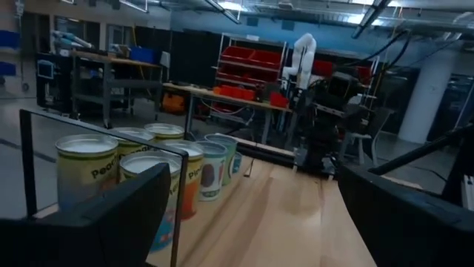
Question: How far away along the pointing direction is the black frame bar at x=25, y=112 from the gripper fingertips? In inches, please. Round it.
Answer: About 7 inches.

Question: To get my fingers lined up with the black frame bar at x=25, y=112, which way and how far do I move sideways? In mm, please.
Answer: Around 257 millimeters left.

